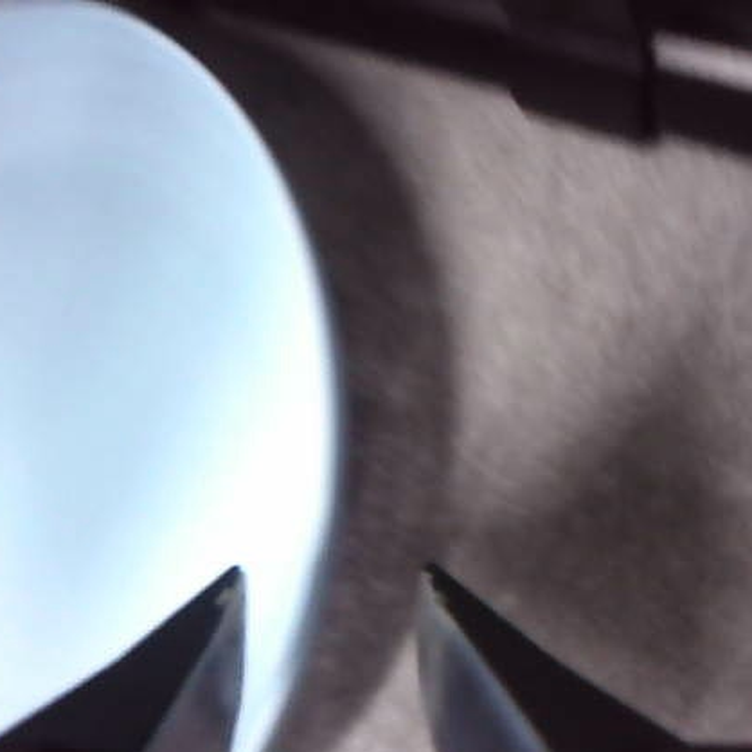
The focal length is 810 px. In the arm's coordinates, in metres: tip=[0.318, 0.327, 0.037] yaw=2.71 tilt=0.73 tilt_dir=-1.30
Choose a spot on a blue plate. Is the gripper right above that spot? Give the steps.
Blue plate: pixel (42, 364)
Where the gripper would land: (385, 584)
Error right in the image ≈ -0.082 m
Error up in the image ≈ 0.048 m
Image right, in the arm's axes = (cos(yaw), sin(yaw)) = (cos(2.71), sin(2.71)) = (-0.908, 0.418)
Image up, in the arm's axes = (-sin(yaw), cos(yaw)) = (-0.418, -0.908)
Move = error right × image right + error up × image up = -0.082 × (-0.908, 0.418) + 0.048 × (-0.418, -0.908) = (0.054, -0.078) m
Target = tip + move = (0.318, 0.327) + (0.054, -0.078) = (0.372, 0.249) m
Length of the move = √(0.054² + (-0.078)²) = 0.095 m
Lined up (within 0.02 m)? 0.095 ≥ 0.02, so no
